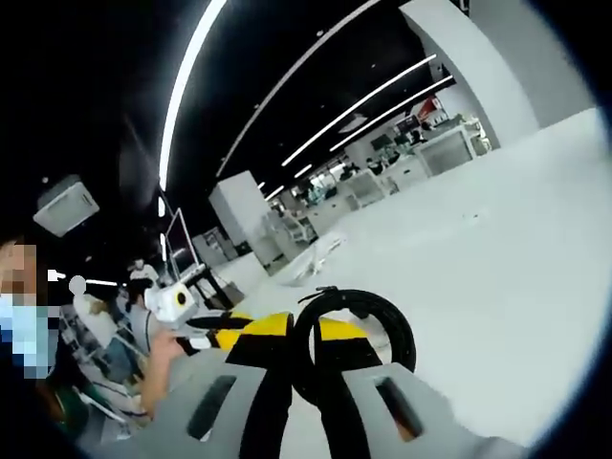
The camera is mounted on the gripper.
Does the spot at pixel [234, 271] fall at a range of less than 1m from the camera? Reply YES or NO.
NO

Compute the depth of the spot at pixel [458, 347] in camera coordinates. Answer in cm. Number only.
12.7

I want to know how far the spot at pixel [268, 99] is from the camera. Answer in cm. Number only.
274.1

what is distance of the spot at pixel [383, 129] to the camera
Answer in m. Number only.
4.333

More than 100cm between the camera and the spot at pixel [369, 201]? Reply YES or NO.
YES

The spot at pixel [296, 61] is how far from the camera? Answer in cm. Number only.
212.7

